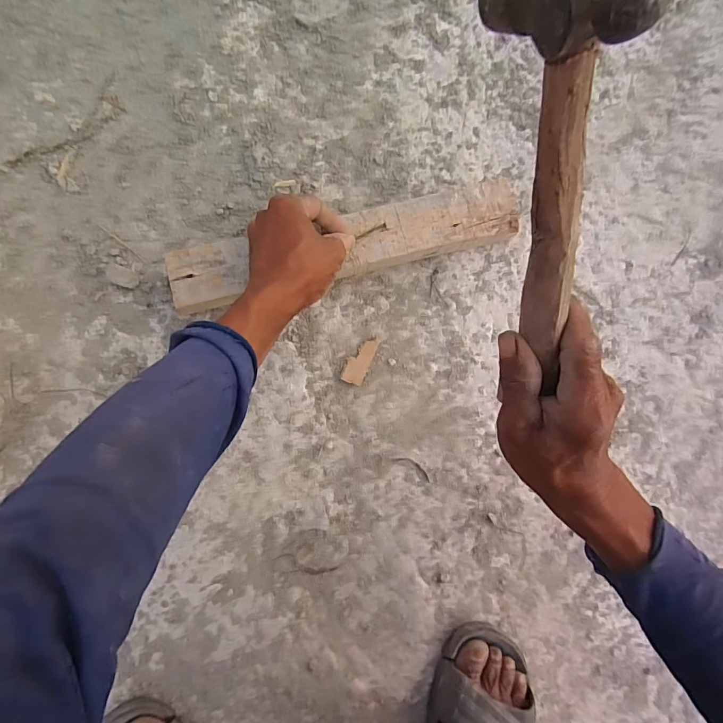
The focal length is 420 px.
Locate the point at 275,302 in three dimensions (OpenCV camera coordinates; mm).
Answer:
(-63, -43, 311)

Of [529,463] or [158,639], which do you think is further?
[158,639]

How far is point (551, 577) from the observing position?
1.616 feet

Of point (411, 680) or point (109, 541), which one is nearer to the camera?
point (109, 541)

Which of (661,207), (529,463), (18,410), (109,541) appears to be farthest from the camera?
(661,207)

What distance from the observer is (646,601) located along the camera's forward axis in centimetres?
26.7

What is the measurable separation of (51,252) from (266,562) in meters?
0.38

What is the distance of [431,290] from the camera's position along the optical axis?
473 mm

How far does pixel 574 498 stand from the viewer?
0.27 metres

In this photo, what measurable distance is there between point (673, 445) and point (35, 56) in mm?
812

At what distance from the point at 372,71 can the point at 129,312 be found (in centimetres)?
37.0

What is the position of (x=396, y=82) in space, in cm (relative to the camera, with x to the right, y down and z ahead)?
(3.9, -30.9, 47.1)

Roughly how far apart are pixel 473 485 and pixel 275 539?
22.4 cm

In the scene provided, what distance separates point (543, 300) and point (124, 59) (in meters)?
0.49

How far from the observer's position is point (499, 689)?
450 millimetres

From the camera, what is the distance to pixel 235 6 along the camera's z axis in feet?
1.47

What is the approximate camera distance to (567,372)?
0.789ft

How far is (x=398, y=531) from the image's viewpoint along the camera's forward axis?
464mm

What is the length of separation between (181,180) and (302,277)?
0.22 meters

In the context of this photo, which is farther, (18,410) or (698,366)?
(698,366)

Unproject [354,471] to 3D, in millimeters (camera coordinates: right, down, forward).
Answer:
(-7, 119, 459)

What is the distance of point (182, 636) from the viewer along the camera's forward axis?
43.0 centimetres

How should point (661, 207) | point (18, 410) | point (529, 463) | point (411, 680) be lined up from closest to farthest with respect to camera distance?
1. point (529, 463)
2. point (18, 410)
3. point (411, 680)
4. point (661, 207)
